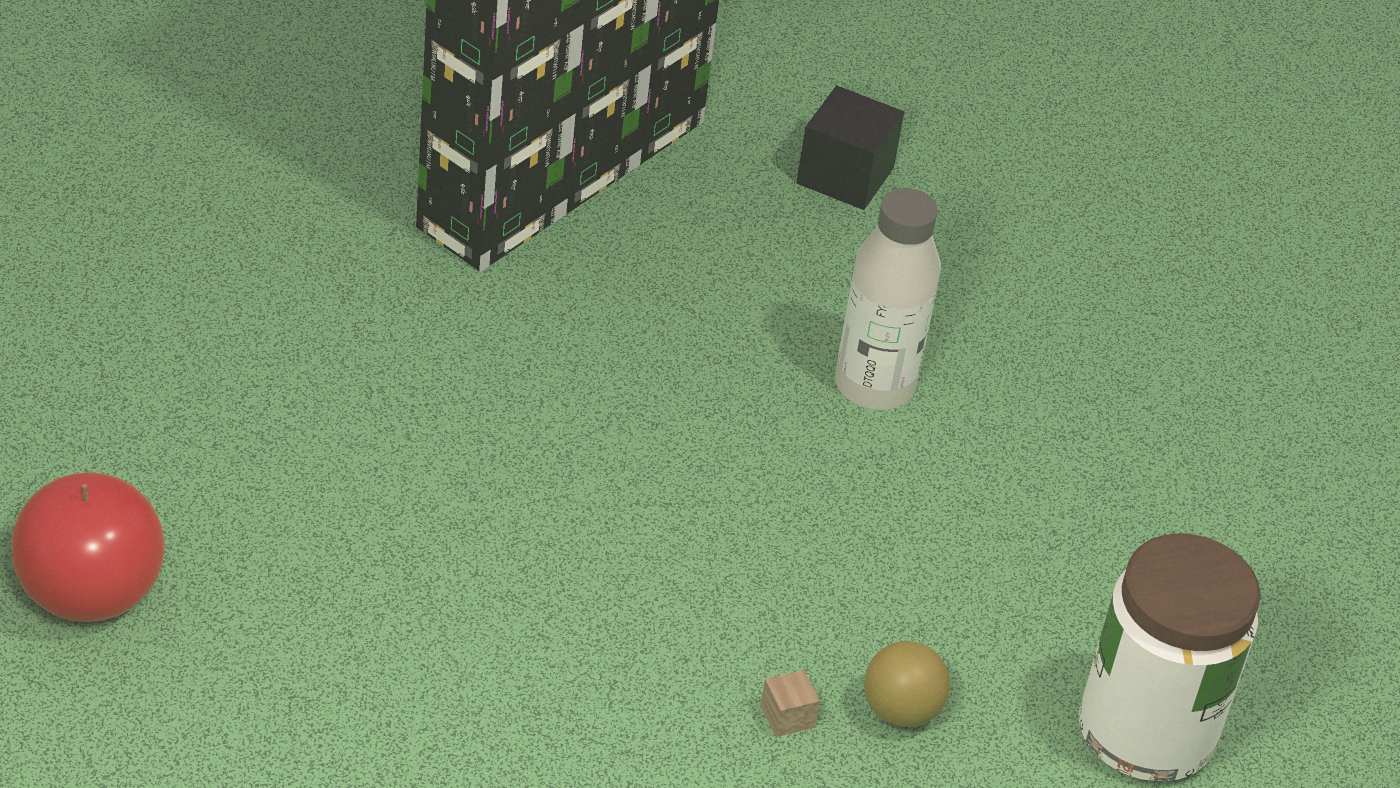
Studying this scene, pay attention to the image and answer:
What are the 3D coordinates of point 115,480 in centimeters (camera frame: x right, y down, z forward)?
(-28.8, 4.3, 155.7)

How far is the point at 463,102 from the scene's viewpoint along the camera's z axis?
5.598 ft

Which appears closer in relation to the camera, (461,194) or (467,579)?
(467,579)

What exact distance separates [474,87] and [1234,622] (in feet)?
1.654

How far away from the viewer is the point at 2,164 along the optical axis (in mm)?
1802

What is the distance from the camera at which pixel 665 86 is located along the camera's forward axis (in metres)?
1.828

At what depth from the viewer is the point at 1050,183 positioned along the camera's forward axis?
1.881m

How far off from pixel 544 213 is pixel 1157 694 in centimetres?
48.5

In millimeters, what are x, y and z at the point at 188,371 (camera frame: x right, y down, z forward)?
(-276, -12, 1701)

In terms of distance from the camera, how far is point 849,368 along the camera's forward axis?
5.651 feet

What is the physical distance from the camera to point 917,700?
5.082 feet

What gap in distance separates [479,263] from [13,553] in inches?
13.64

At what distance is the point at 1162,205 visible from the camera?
1.877 meters

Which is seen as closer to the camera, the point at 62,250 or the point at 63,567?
the point at 63,567

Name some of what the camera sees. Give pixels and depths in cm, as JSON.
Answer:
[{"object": "cube", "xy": [789, 703], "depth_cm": 155.3}, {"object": "bottle", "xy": [890, 304], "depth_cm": 167.7}]

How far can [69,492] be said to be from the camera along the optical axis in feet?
5.057

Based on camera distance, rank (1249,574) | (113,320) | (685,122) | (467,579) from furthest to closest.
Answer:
(685,122), (113,320), (467,579), (1249,574)

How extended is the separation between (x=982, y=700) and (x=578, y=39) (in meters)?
0.427
